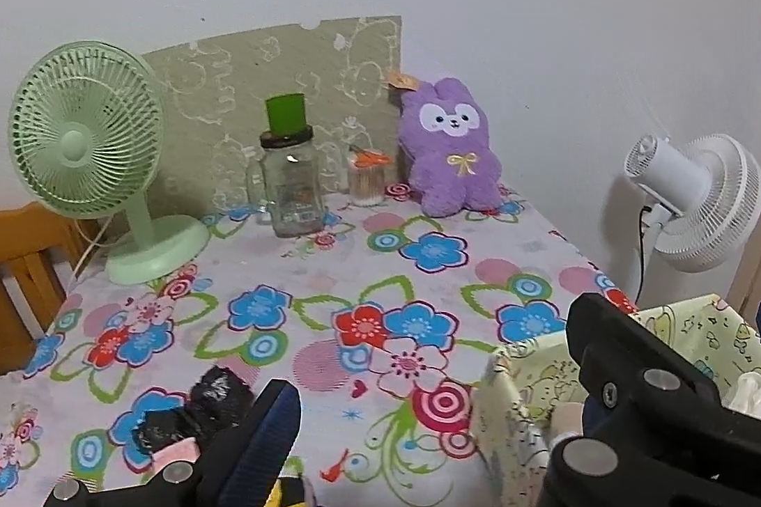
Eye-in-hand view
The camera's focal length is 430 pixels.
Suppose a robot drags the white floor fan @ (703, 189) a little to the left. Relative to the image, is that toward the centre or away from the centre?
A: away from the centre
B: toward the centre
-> B
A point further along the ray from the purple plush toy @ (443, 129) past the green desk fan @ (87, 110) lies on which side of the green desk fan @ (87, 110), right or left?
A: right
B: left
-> B
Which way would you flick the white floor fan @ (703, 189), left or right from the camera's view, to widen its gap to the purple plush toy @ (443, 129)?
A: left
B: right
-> B
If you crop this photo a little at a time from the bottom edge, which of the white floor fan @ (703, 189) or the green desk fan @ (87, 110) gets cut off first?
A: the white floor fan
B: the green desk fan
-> A
